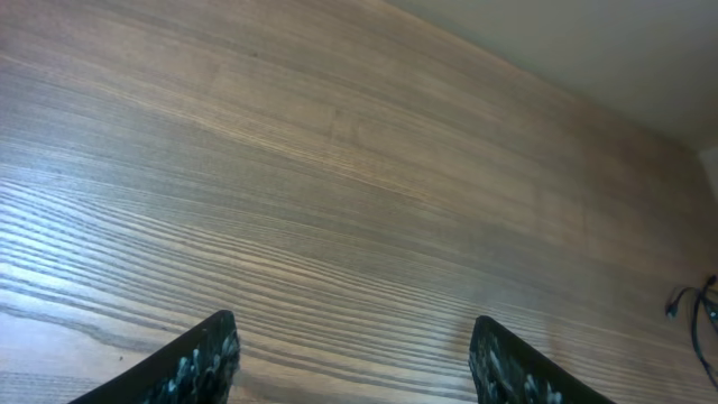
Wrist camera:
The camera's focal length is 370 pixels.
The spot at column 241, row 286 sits 37.9 cm from the camera.
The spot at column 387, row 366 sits 40.6 cm from the camera.
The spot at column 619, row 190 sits 71.8 cm from the camera.
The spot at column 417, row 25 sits 66.8 cm from the camera.
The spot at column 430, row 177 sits 53.7 cm from the camera.
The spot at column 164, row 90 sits 42.9 cm from the camera.
